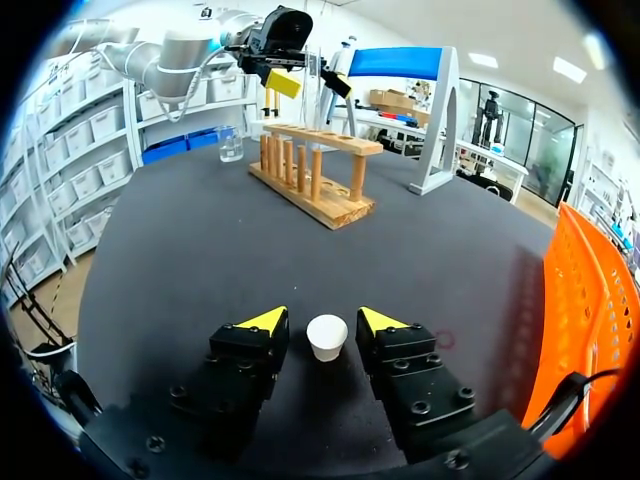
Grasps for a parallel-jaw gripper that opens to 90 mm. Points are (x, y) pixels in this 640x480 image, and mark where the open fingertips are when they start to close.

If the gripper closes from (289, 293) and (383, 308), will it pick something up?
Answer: No

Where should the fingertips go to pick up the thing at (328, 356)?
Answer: [[291, 341], [361, 347]]

